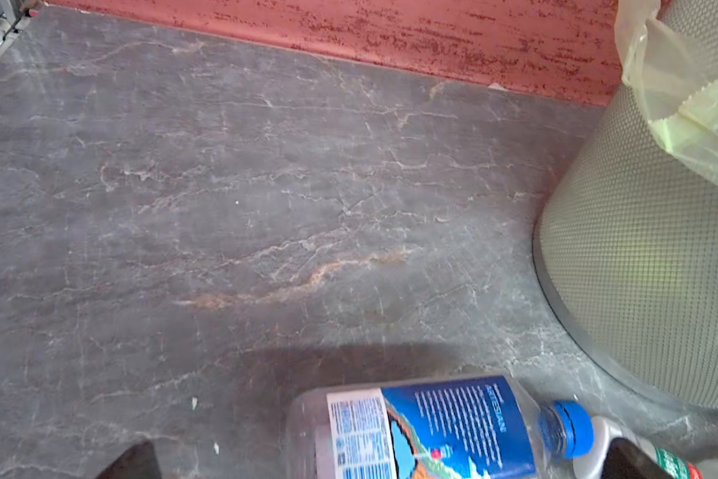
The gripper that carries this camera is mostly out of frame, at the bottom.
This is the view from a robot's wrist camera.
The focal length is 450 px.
[request] How big is the sideways gap from the hand to the blue-capped bottle at 416,453, and which way? Answer in centimeters. Answer in JSON. Use signs: + is right.
[reply] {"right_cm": 2}
[request] Still short of the blue-capped bottle at 416,453 after the jaws advance 14 cm straight ahead? Answer in JSON.
[reply] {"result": false}
